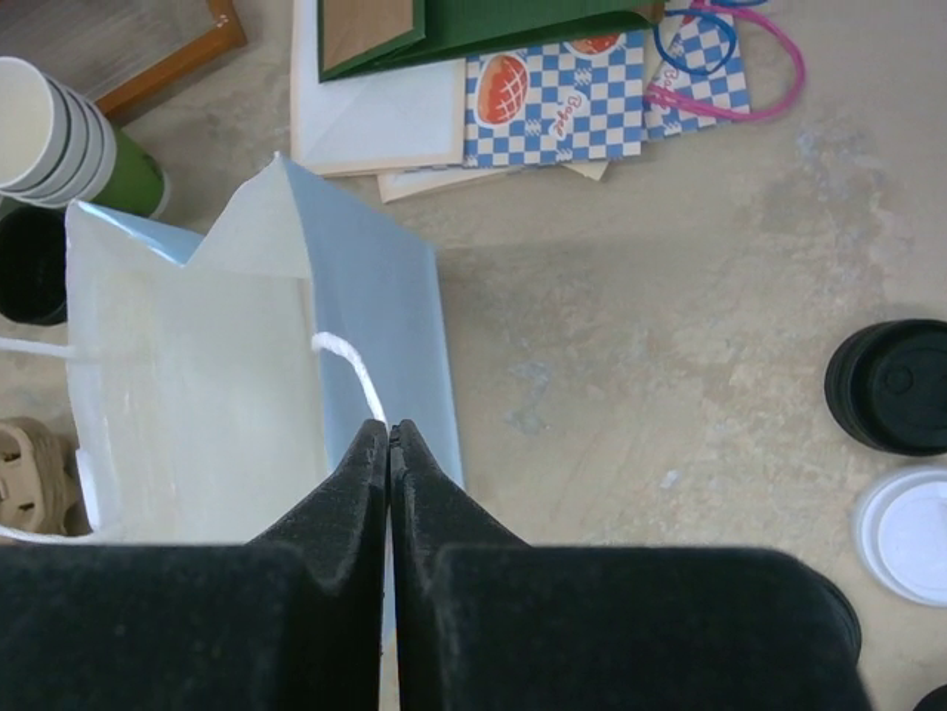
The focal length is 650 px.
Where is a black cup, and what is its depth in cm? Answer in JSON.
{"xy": [24, 258], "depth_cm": 50.5}
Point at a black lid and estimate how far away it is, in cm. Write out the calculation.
Location: (912, 385)
Endpoints: (915, 320), (915, 455)
Span in pixels = 455 - 320 = 135 px
Actual span ≈ 8.6 cm
Distance from the camera = focal length · actual span / span in pixels = 650 · 8.6 / 135 = 41.4 cm
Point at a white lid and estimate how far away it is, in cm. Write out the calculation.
Location: (934, 514)
Endpoints: (932, 467), (932, 605)
Span in pixels = 605 - 467 = 138 px
Actual span ≈ 8.8 cm
Distance from the camera = focal length · actual span / span in pixels = 650 · 8.8 / 138 = 41.4 cm
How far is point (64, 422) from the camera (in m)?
0.595
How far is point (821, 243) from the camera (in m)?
0.448
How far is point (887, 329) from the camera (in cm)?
40.9
